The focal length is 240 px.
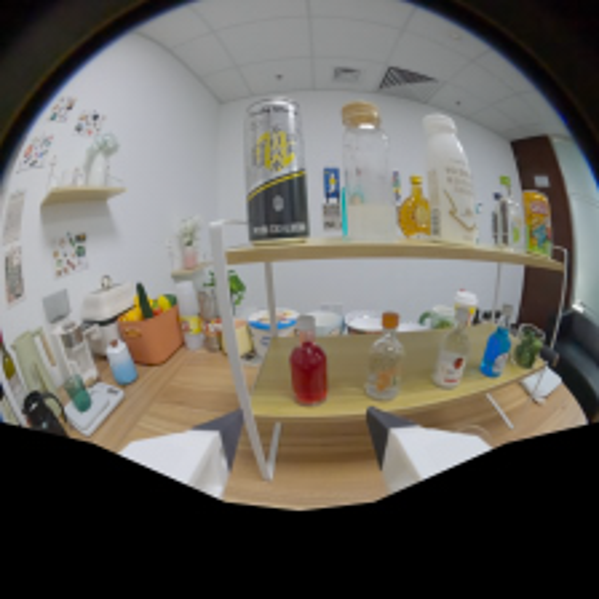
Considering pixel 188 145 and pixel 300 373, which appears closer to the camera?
pixel 300 373

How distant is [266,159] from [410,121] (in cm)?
240.6

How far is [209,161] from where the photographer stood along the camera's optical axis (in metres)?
1.64

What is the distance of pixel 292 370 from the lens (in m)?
0.23

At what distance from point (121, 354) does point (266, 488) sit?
48.9cm

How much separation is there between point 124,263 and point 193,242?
0.52 metres

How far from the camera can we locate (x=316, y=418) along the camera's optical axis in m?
0.22

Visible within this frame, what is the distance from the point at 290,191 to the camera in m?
0.17

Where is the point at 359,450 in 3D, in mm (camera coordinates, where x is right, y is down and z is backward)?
(100, 251, -324)

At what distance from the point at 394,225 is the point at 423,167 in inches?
85.88

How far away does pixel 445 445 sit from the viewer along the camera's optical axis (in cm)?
6.4

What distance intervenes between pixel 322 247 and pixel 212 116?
227.7 centimetres

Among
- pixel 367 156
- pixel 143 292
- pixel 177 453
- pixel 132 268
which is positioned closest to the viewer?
pixel 177 453

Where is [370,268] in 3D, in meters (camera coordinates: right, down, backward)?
(0.624, -0.287, -1.989)

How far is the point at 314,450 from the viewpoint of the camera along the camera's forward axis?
334 millimetres

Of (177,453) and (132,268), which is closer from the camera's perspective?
(177,453)

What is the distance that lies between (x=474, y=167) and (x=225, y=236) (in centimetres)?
267.8

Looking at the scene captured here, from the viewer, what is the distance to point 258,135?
0.521 feet

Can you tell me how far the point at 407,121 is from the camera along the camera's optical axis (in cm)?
154.6

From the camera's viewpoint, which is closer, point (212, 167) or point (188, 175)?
point (188, 175)

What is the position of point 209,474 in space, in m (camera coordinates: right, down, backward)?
(-0.037, 0.071, -0.070)

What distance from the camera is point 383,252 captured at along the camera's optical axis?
172mm

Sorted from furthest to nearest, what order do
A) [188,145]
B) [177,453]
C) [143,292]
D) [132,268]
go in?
[188,145] → [132,268] → [143,292] → [177,453]
